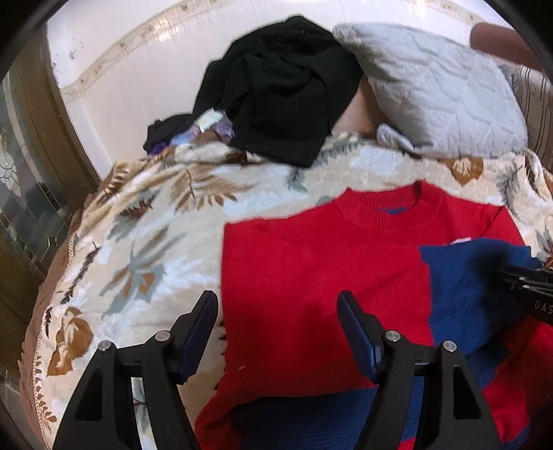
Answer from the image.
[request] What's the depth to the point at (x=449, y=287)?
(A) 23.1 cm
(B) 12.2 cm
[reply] (B)
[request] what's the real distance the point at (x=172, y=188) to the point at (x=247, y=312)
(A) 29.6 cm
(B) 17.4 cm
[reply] (A)
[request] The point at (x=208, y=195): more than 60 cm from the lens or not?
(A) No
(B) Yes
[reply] (A)
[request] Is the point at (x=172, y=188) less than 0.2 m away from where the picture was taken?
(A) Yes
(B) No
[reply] (B)
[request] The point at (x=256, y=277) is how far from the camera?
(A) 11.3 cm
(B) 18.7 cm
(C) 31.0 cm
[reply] (B)
